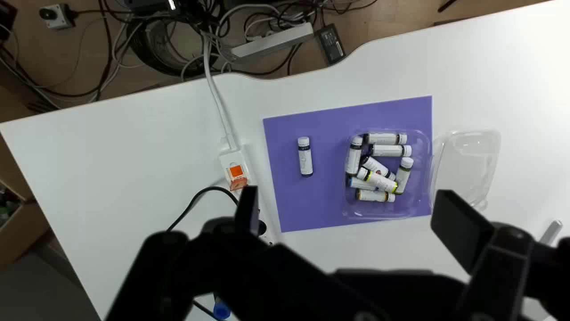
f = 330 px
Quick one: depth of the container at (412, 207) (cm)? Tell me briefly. The container at (412, 207) lies at roughly 70.4 cm from the camera.
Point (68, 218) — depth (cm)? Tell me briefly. The distance from the camera to point (68, 218) is 70.9 cm.
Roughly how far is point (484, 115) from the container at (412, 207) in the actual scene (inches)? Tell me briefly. The vector from point (484, 115) to the container at (412, 207) has a length of 9.0 in.
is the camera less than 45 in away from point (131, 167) yes
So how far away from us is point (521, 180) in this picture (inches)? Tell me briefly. Point (521, 180) has a depth from the camera of 27.0 in.
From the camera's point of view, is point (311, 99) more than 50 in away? no
